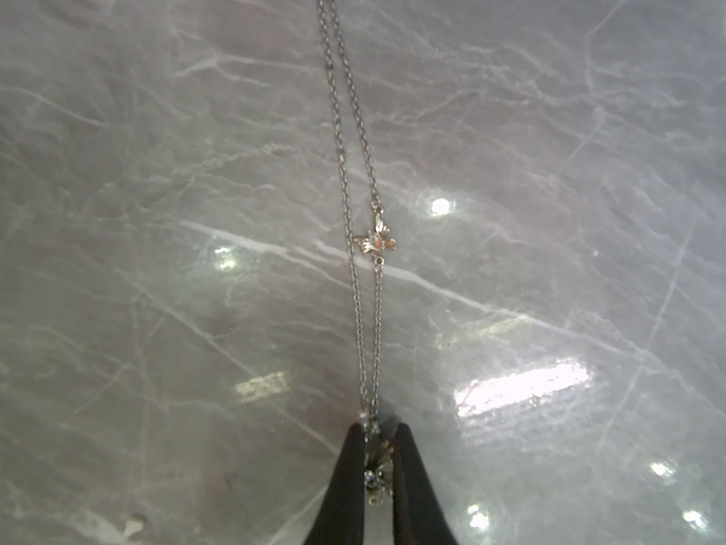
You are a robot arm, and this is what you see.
i need the depth for the marble tabletop @ 144,189
No need to be exact.
Approximately 95 millimeters.
Give me the range from the camera to pixel 205,171. No need to be exact.
Approximately 94 millimeters.
Estimate depth: pixel 285,141. No need to be exact.
Approximately 93 millimeters.
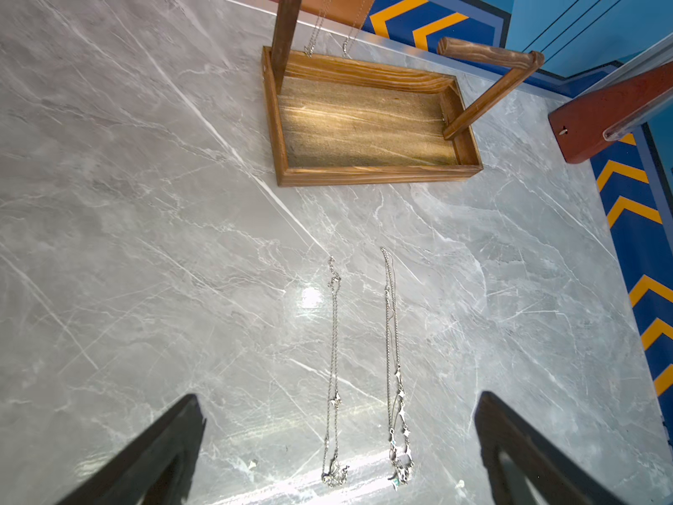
i need the depth for pixel 245,387
No need to be exact.
Approximately 277 millimeters.
Give me the range from the camera to pixel 148,311. No need to be exact.
Approximately 262 millimeters.
Estimate depth: pixel 76,41. No need to be exact.
Approximately 288 millimeters.
